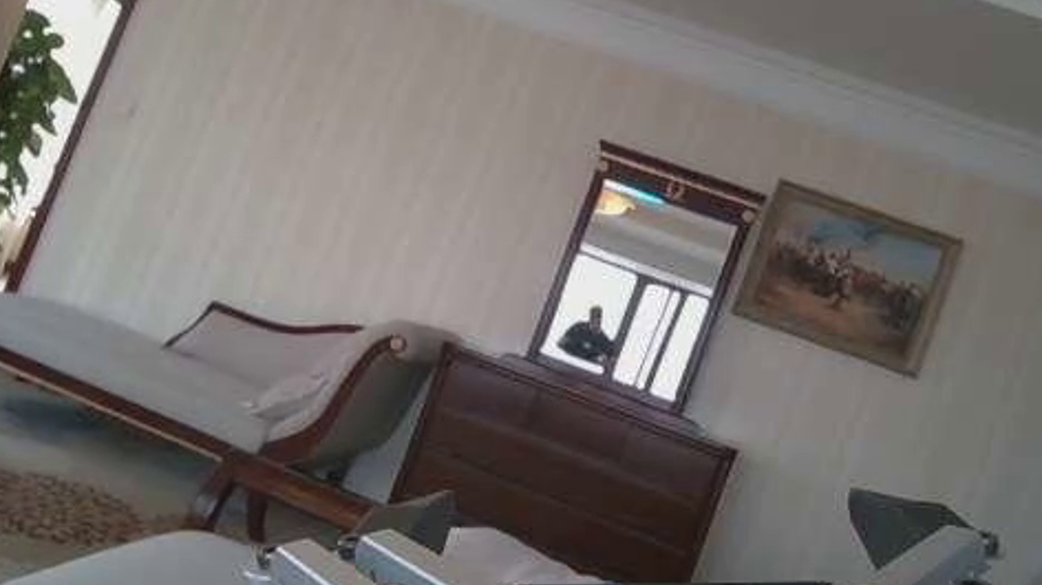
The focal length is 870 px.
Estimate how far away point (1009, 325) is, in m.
3.554
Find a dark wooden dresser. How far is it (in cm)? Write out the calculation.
Pixel: (610, 484)
Edge pixels: (423, 415), (710, 524)
Apparent size = √((710 − 423)² + (524 − 415)²) = 307 px
Actual size ≈ 112.6 cm
Distance from the camera = focal length × actual size / apparent size = 870 × 112.6 / 307 = 319.1 cm
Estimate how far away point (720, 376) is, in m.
3.638
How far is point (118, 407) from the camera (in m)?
3.087
